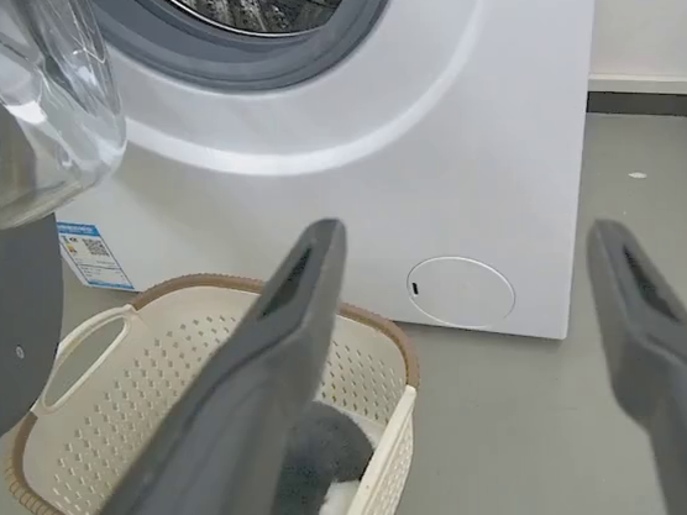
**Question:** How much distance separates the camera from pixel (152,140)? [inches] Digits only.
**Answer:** 24.4

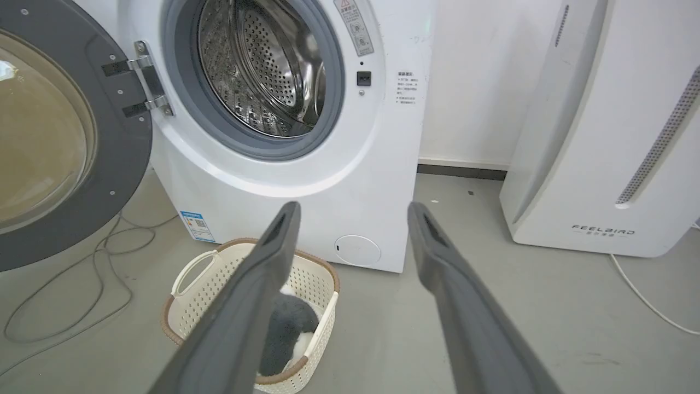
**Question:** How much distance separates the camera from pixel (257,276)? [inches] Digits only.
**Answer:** 3.1

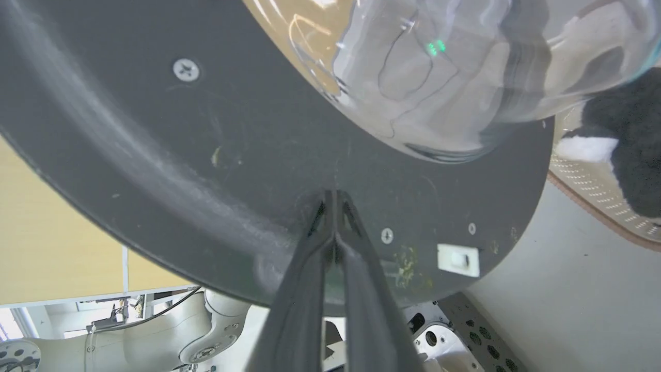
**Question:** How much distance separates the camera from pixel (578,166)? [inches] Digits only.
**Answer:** 14.6

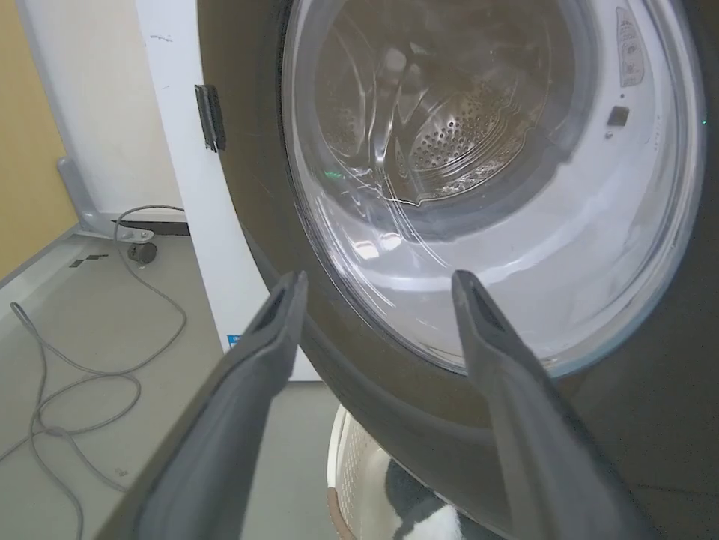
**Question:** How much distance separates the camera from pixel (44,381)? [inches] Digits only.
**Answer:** 27.2

